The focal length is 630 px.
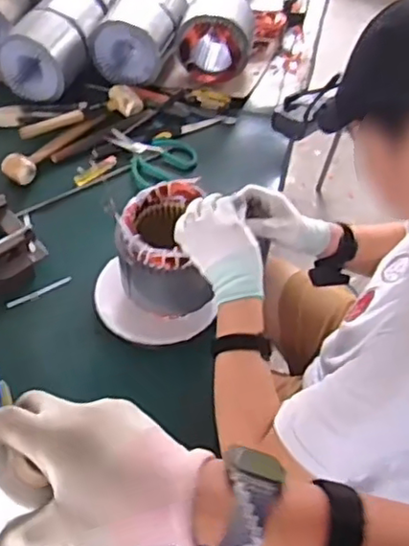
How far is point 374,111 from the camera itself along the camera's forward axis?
2.278 feet

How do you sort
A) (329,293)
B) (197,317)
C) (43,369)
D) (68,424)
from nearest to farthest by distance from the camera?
(68,424) < (43,369) < (197,317) < (329,293)

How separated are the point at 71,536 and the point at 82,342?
575 millimetres

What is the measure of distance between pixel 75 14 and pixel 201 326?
0.806 m

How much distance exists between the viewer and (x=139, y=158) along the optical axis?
3.956 ft

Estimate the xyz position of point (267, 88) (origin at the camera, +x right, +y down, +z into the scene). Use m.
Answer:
(0.141, -0.420, 1.446)

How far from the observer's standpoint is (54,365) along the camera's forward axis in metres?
0.891

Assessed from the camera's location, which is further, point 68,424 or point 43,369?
point 43,369

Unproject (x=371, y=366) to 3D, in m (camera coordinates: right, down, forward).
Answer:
(0.171, 0.097, 0.669)

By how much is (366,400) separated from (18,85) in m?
0.992

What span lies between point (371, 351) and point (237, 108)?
0.815m

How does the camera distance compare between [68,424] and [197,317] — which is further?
[197,317]

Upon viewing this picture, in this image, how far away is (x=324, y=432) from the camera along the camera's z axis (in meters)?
0.687

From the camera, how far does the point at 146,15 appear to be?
132.7cm

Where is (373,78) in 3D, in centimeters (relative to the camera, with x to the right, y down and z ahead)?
(18.0, -21.1, 69.5)

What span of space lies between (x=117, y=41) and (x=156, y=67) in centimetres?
9.9

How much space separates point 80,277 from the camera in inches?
41.16

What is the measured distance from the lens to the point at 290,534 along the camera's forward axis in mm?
377

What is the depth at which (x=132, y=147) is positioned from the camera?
1.216 m

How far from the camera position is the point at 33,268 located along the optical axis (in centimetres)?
104.5

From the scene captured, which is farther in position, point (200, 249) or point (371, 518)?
point (200, 249)

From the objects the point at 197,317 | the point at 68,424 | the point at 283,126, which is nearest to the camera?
the point at 68,424
